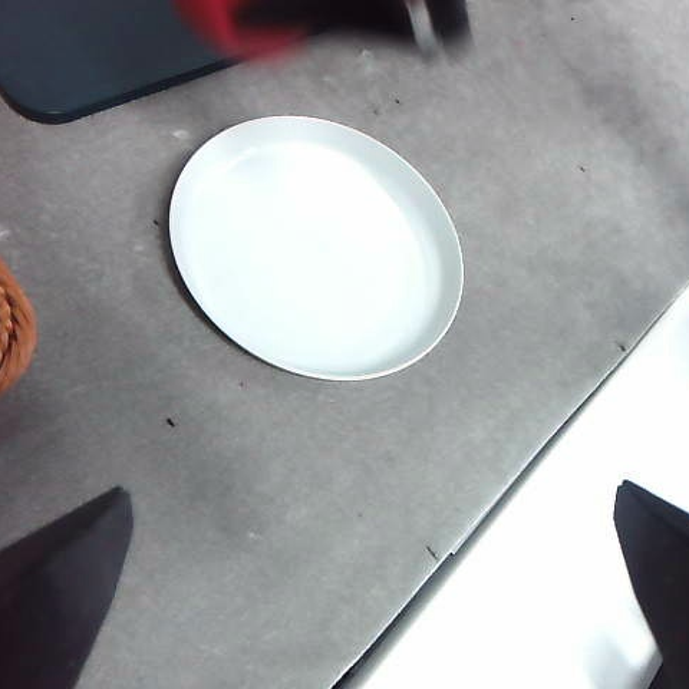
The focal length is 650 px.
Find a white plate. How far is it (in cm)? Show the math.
Position in the image: (317, 247)
Opposite edges: (185, 170), (447, 327)
Apparent size = sqrt((447 - 185)^2 + (327 - 170)^2) = 305 px
Actual size ≈ 18.7 cm
Distance = focal length * actual size / apparent size = 650 * 18.7 / 305 = 39.9 cm
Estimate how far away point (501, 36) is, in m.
0.58
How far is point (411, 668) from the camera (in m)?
0.34
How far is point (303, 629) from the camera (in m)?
0.33
